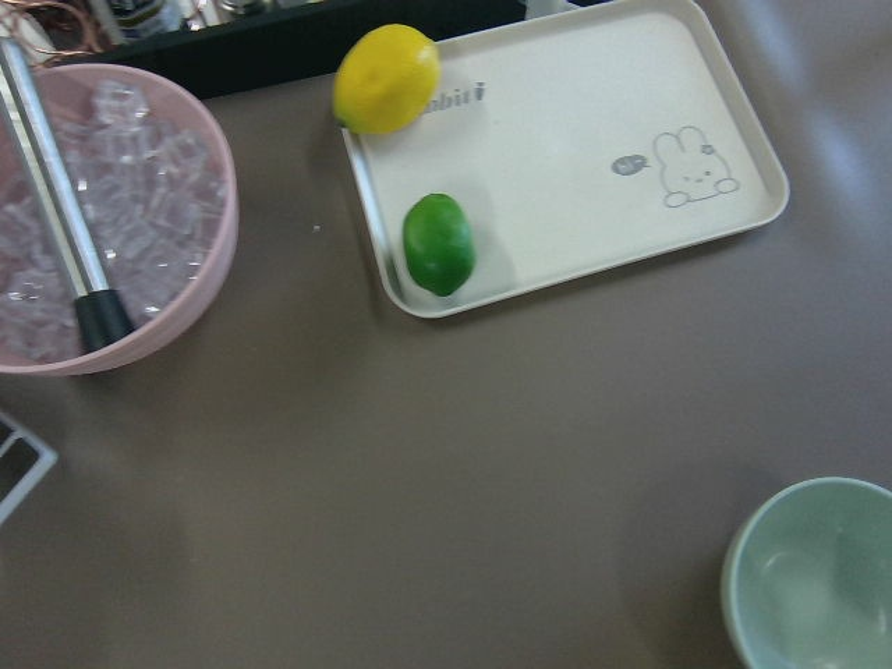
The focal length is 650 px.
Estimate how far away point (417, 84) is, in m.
0.463
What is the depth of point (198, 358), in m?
0.443
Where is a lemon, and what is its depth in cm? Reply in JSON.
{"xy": [388, 75], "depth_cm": 45.0}
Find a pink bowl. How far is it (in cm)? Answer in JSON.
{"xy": [66, 87], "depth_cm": 41.4}
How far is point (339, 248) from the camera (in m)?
0.470
